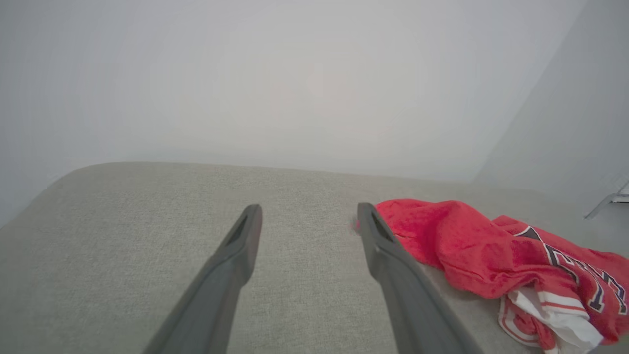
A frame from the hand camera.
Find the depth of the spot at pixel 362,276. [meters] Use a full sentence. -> The spot at pixel 362,276 appears at a camera distance of 0.262 meters.
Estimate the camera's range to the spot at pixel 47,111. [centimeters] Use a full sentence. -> Looking through the camera, the spot at pixel 47,111 is about 44.5 centimeters away.
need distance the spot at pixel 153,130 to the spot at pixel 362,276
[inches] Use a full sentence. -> A string stretched from the spot at pixel 153,130 to the spot at pixel 362,276 would measure 19.8 inches.
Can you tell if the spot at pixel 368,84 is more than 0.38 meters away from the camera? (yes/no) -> yes
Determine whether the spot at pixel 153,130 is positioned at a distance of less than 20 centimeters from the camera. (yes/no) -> no
